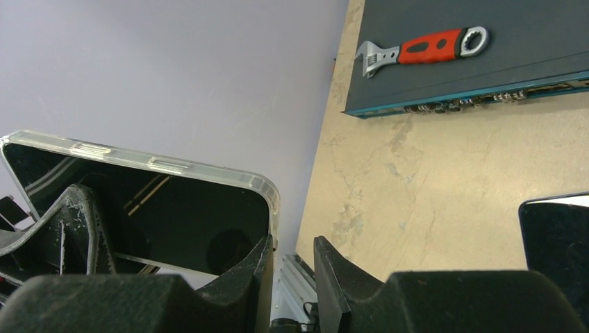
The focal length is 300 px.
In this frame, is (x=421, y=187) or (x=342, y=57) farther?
(x=342, y=57)

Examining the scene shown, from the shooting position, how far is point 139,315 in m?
0.030

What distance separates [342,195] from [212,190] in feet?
1.618

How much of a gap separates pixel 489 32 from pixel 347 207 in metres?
0.368

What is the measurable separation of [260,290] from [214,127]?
2.094ft

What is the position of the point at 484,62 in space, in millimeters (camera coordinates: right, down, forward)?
(199, -116, 322)

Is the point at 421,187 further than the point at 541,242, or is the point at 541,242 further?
the point at 421,187

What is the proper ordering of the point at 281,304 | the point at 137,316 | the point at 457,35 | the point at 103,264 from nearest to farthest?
the point at 137,316
the point at 103,264
the point at 457,35
the point at 281,304

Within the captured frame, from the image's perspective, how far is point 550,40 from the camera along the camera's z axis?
0.875 ft

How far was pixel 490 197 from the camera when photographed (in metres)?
0.338

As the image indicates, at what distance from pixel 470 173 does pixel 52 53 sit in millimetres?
725

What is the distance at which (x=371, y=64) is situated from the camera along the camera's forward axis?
0.492 metres

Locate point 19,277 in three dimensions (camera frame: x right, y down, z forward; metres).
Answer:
(-0.175, 0.066, 0.186)

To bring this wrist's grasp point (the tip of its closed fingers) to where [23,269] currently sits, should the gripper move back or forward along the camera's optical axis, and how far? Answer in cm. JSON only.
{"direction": "forward", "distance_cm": 3.9}

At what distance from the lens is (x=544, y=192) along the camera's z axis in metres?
0.290

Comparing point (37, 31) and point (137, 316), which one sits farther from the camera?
point (37, 31)

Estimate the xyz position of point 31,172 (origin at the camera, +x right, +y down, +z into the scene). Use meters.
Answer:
(-0.141, 0.001, 0.156)

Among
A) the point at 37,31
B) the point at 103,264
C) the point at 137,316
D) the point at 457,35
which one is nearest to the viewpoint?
the point at 137,316

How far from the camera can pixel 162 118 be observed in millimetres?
636

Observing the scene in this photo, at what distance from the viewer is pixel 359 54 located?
0.531 metres

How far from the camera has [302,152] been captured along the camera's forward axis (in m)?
0.766

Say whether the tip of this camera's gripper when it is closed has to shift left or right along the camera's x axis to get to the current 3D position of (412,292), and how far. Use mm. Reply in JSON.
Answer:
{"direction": "right", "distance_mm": 16}

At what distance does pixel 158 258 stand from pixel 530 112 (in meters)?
0.370

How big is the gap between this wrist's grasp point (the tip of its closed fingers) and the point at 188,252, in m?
0.068

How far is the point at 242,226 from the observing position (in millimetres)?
151

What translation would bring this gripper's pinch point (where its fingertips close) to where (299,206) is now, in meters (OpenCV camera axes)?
(0.000, 0.067, 0.636)

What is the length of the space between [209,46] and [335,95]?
0.988 feet
